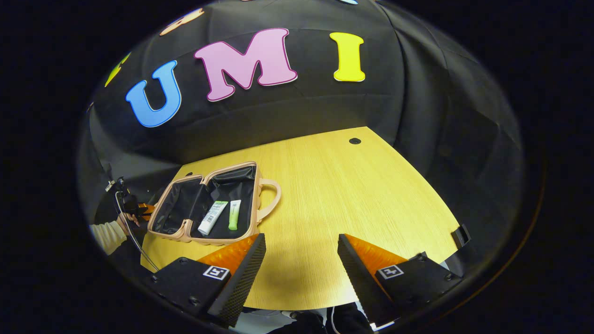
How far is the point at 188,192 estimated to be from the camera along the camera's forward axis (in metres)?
0.461

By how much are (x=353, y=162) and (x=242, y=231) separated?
46.1 centimetres

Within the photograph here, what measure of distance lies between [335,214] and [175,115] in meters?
0.751

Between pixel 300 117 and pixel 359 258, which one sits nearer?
pixel 359 258

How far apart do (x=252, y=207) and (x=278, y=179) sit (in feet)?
0.719

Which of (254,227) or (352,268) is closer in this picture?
(352,268)

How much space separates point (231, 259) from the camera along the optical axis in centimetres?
8.7

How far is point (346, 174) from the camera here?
0.503m

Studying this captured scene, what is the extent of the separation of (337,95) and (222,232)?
0.732 meters

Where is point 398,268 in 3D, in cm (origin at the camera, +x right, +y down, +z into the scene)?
(6.5, 7.1, 5.7)

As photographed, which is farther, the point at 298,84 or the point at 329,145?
the point at 329,145

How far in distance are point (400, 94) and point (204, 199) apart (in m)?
1.071

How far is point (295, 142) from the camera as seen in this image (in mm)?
727

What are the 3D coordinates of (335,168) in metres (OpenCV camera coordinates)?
(0.140, 0.007, 0.537)

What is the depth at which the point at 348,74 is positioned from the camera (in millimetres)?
511

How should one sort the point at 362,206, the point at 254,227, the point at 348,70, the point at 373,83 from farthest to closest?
the point at 373,83, the point at 348,70, the point at 362,206, the point at 254,227

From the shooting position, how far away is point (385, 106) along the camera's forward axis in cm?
65.5

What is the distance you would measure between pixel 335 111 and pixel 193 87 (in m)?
0.629

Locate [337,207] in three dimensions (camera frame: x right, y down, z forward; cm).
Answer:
(11.4, 13.0, 40.0)

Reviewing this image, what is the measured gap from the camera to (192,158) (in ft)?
2.258

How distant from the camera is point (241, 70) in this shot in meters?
0.421

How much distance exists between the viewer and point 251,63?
1.342 ft

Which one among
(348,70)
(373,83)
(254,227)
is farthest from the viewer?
(373,83)
